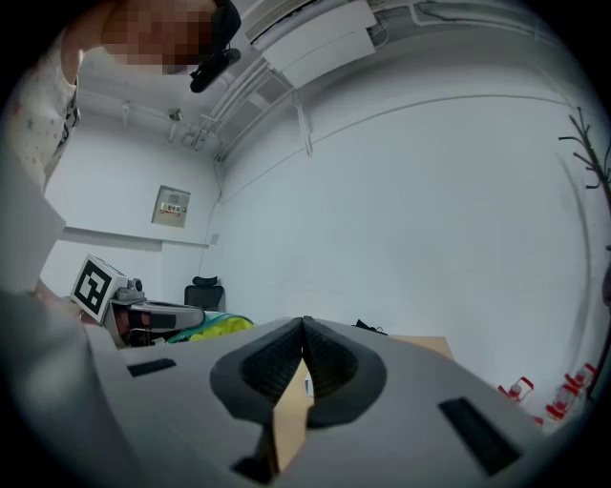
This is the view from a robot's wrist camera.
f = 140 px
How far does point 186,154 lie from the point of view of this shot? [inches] roughly 65.2 inches
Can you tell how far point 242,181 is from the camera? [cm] roughly 166.0 centimetres
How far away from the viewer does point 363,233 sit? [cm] roughly 75.8 centimetres
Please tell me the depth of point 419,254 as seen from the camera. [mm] roughly 578 millimetres
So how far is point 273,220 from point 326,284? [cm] roughly 70.0 centimetres
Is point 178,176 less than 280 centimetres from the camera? yes
